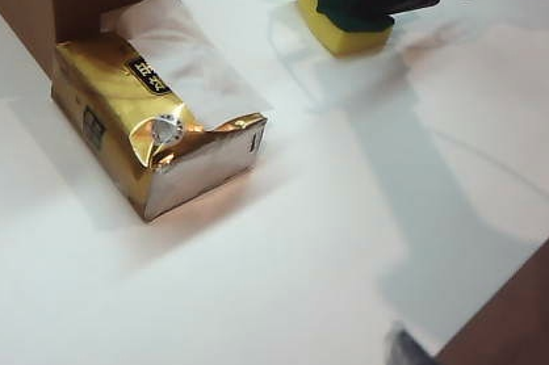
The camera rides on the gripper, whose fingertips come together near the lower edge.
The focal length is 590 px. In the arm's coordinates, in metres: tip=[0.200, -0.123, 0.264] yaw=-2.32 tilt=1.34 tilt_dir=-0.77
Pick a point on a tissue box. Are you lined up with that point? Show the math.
Tissue box: pixel (160, 156)
Spot straight below the gripper: below the picture
Gap right in the picture ≈ -0.008 m
Gap up in the picture ≈ 0.215 m
Picture right, in the arm's axes = (cos(yaw), sin(yaw)) = (cos(-2.32), sin(-2.32)) = (-0.681, -0.732)
Picture up, in the arm's axes = (-sin(yaw), cos(yaw)) = (0.732, -0.681)
Move = gap right * picture right + gap up * picture up = -0.008 * (-0.681, -0.732) + 0.215 * (0.732, -0.681) = (0.163, -0.141) m
Goal = tip + move = (0.200, -0.123) + (0.163, -0.141) = (0.363, -0.264) m
Length of the move = sqrt(0.163^2 + (-0.141)^2) = 0.216 m
Lined up (within 0.02 m)? 0.216 >= 0.02, so no
